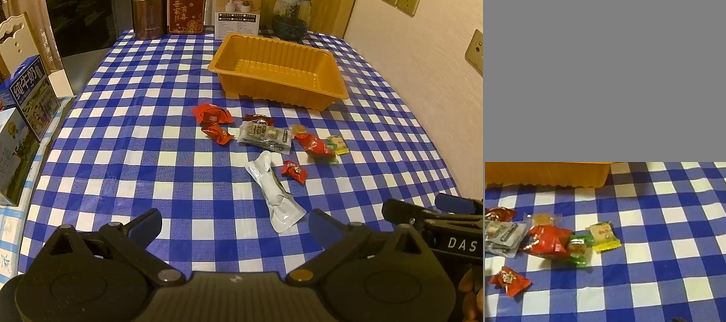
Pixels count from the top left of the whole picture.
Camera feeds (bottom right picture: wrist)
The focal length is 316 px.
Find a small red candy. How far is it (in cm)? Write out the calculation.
Position in the image: (509, 281)
Opposite edges: (496, 273), (524, 291)
Span in pixels = sqrt((524 - 496)^2 + (291 - 273)^2) = 33 px
Real span ≈ 3.6 cm
Depth = focal length * real span / span in pixels = 316 * 3.6 / 33 = 34.5 cm
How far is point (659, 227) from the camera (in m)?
0.37
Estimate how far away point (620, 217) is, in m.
0.39
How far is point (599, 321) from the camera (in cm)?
29.4
